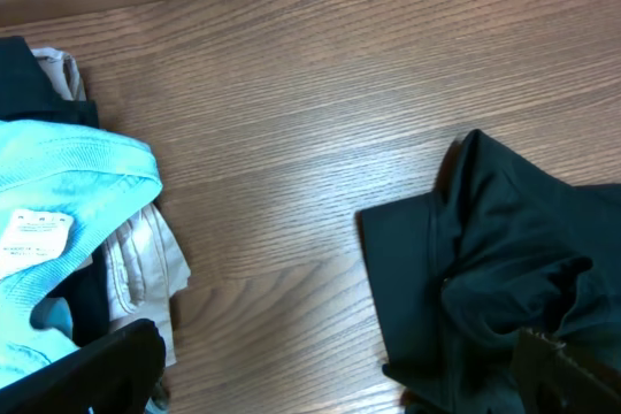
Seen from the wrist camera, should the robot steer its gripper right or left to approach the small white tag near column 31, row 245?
left
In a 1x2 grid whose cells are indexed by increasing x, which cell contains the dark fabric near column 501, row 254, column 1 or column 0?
column 1
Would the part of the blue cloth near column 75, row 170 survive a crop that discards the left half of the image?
no
